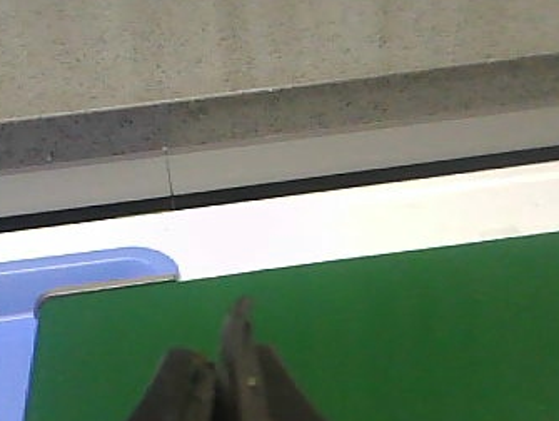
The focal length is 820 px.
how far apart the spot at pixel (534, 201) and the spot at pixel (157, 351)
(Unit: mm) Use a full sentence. The straight-line distance between the spot at pixel (534, 201) and the spot at pixel (157, 351) is 334 millimeters.
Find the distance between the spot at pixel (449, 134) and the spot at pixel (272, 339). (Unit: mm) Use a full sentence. Taking depth into account, the spot at pixel (449, 134) and the spot at pixel (272, 339) are 291 millimeters apart.
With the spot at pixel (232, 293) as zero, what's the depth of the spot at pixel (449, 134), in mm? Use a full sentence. Measured from the camera, the spot at pixel (449, 134) sits behind the spot at pixel (232, 293) by 196 millimeters.
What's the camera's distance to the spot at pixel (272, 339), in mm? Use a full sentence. The camera is separated from the spot at pixel (272, 339) by 413 millimeters.
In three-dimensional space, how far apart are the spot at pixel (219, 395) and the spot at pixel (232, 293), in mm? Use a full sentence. A string stretched from the spot at pixel (219, 395) to the spot at pixel (232, 293) would measure 334 millimeters.
